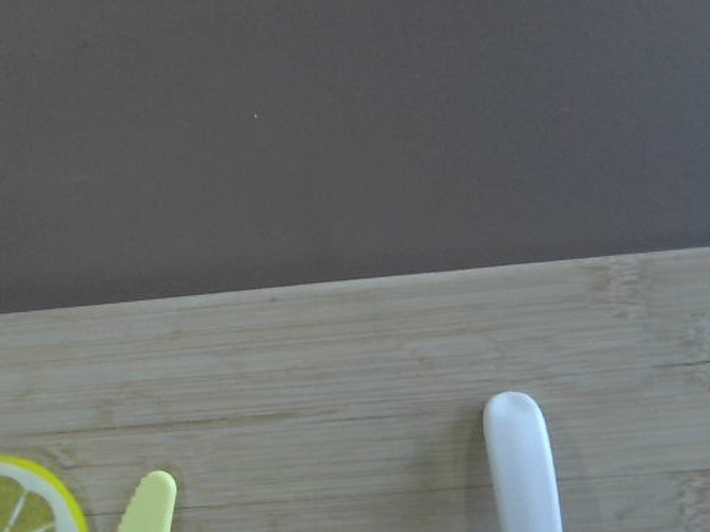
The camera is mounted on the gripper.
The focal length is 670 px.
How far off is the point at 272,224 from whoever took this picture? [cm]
The point at 272,224 sits about 22.2 cm away.
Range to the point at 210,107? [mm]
230 mm or so.
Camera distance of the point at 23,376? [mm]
The point at 23,376 sits about 207 mm away.
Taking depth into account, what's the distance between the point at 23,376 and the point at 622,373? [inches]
Just about 7.1 in.
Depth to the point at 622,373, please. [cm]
Looks like 19.3 cm.
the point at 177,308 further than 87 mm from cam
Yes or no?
yes
